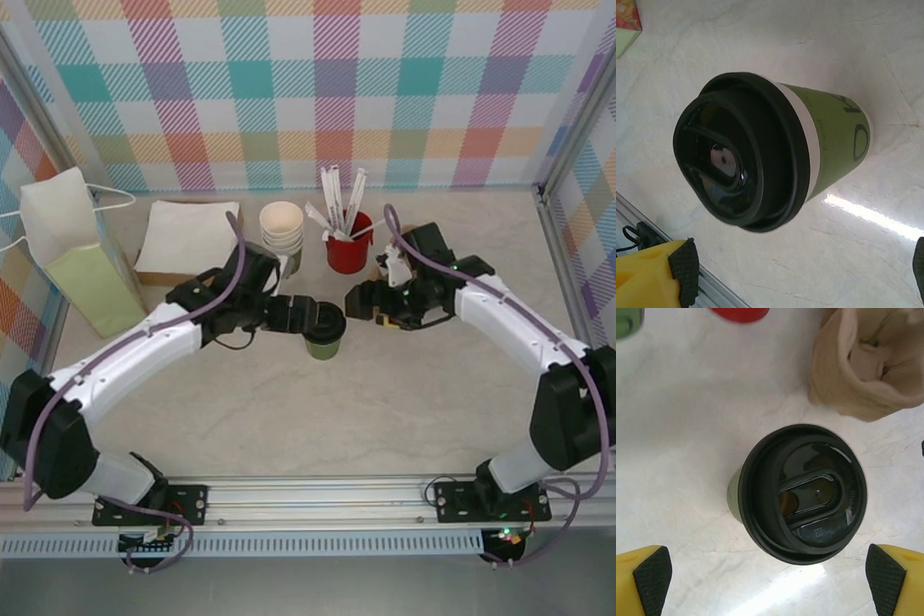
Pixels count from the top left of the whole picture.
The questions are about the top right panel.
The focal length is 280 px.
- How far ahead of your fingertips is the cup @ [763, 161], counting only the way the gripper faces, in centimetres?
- 4.0 cm
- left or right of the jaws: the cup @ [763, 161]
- left
